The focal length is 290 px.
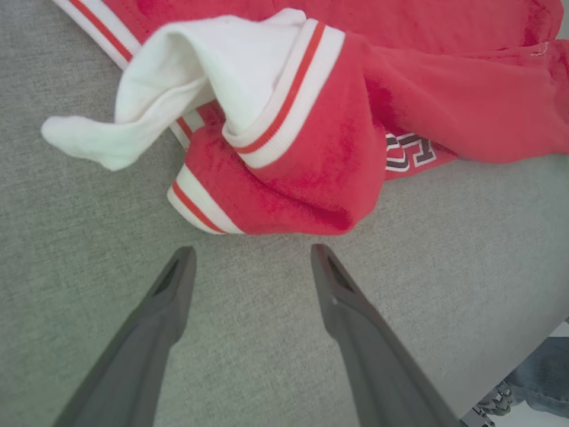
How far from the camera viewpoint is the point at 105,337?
0.133m

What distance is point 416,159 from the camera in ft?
0.710

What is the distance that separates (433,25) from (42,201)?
0.306m

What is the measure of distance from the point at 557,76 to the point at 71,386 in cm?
47.6

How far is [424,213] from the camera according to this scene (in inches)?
8.65

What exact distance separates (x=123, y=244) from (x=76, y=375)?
0.065m

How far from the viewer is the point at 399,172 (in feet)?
0.684

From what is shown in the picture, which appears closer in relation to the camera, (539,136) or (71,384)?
(71,384)

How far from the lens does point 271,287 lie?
0.550ft

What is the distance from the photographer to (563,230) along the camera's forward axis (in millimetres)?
300

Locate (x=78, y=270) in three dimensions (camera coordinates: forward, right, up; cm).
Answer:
(13.2, -10.0, -2.8)

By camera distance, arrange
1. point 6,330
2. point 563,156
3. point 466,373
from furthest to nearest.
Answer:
point 563,156
point 466,373
point 6,330

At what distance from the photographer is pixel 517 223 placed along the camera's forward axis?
26.7 cm

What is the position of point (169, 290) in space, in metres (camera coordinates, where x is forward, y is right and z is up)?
(0.081, -0.033, -0.022)

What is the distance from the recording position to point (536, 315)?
0.915 ft

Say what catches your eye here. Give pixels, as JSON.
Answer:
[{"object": "white sleeve", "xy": [164, 101]}]

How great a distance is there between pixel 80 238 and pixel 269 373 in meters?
0.125

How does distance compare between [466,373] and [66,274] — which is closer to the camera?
[66,274]
